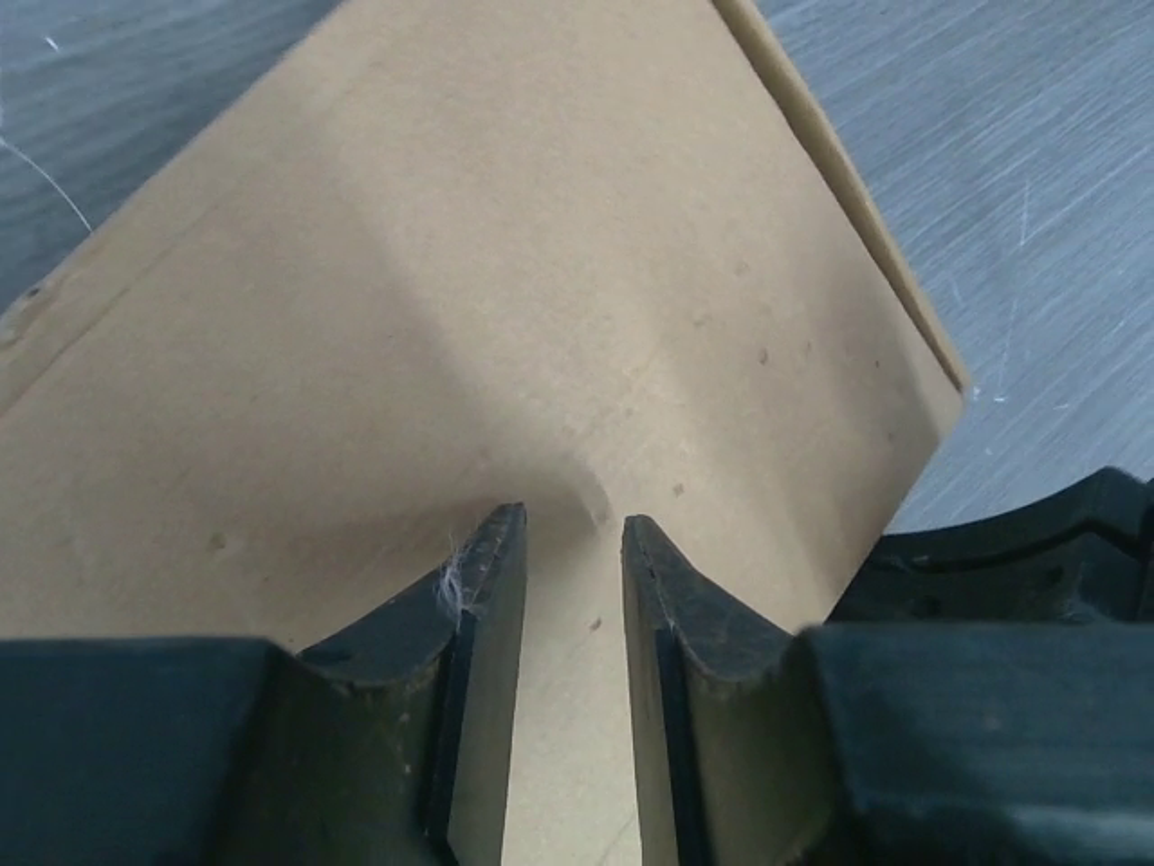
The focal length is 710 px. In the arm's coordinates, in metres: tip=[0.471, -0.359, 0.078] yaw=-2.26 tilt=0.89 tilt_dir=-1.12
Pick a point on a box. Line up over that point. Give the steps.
Box: pixel (554, 257)
Going straight down, the gripper lands at: (567, 516)
Error right in the picture ≈ -0.002 m
Error up in the picture ≈ 0.054 m
Picture right, in the arm's axes = (cos(yaw), sin(yaw)) = (cos(-2.26), sin(-2.26)) = (-0.636, -0.772)
Picture up, in the arm's axes = (-sin(yaw), cos(yaw)) = (0.772, -0.636)
Move = error right * picture right + error up * picture up = -0.002 * (-0.636, -0.772) + 0.054 * (0.772, -0.636) = (0.043, -0.033) m
Goal = tip + move = (0.471, -0.359) + (0.043, -0.033) = (0.514, -0.392) m
Length of the move = sqrt(0.043^2 + (-0.033)^2) = 0.054 m
Lined up before moving (within 0.02 m)? 0.054 >= 0.02, so no
